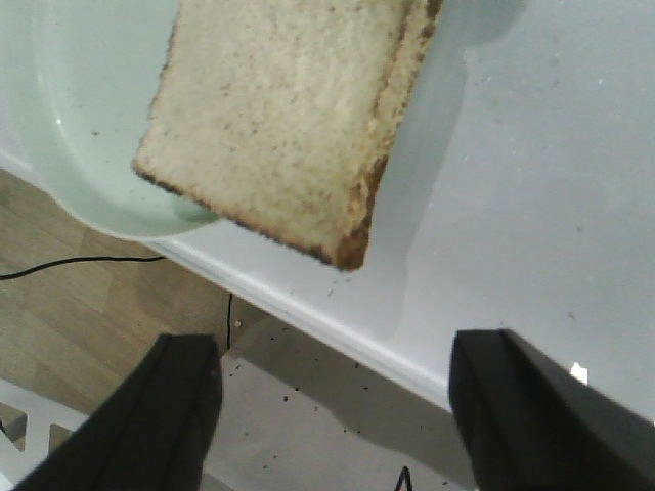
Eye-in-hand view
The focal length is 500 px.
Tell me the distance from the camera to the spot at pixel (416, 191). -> 190 mm.
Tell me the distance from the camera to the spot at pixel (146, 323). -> 1291 mm.
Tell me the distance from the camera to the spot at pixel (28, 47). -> 257 mm.
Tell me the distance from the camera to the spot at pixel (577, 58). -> 168 mm.
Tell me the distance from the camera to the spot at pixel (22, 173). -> 289 mm.
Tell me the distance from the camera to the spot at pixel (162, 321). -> 1266 mm.
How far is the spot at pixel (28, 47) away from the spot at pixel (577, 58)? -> 252 mm.
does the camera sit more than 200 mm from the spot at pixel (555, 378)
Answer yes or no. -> No.
